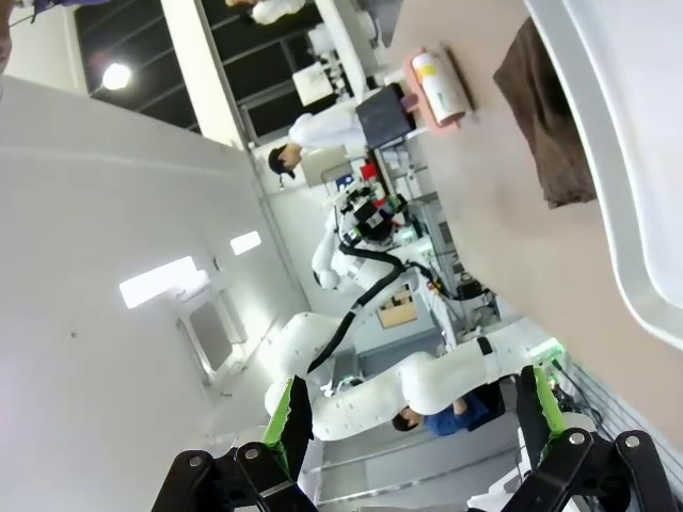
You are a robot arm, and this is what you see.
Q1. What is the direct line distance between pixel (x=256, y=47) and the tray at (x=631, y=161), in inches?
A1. 231.2 inches.

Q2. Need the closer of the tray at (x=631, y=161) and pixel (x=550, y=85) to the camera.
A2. The tray at (x=631, y=161).

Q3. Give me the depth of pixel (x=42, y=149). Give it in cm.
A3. 163.3 centimetres.

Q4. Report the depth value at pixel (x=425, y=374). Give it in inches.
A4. 31.3 inches.

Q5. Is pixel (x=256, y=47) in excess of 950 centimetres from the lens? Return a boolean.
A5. False

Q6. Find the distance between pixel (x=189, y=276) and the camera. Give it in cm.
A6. 290.8 centimetres.

